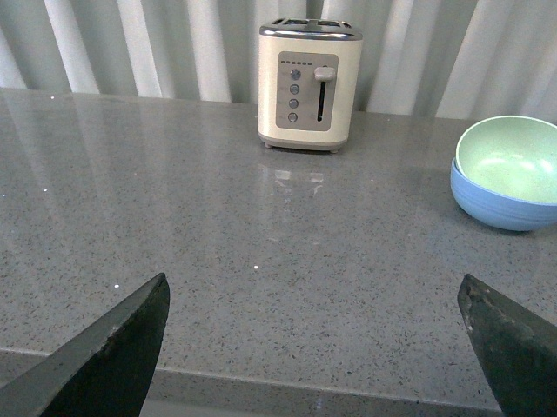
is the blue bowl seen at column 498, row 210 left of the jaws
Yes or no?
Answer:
No
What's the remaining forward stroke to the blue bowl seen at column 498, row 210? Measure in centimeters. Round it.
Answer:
Around 25 centimeters forward.
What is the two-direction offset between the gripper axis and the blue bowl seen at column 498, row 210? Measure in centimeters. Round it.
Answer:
Go 23 centimeters right and 11 centimeters down.
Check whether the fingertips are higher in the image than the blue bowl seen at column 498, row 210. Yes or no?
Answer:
No.
